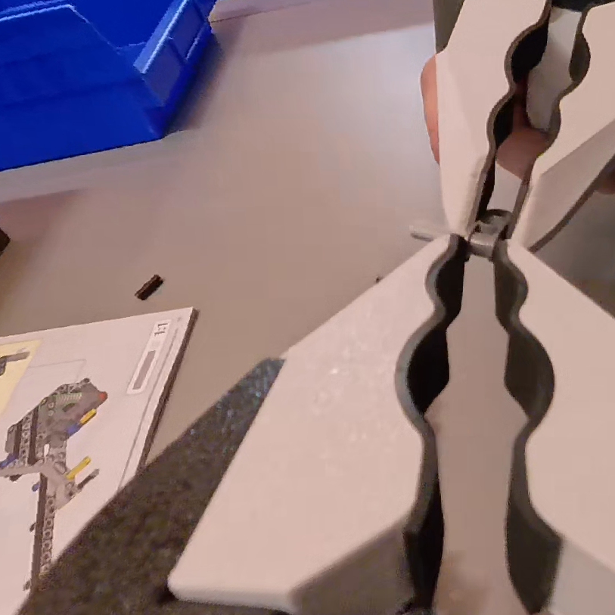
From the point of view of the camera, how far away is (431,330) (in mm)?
101

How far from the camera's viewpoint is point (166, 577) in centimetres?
7.2

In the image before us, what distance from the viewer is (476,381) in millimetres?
252

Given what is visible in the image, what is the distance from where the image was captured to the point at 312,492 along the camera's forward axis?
0.077m

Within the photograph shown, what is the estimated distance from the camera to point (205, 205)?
0.419 meters

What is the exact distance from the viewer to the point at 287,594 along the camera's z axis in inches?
2.61

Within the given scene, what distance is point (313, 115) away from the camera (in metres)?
0.457

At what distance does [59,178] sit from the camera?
50.8cm

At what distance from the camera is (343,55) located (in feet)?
1.681
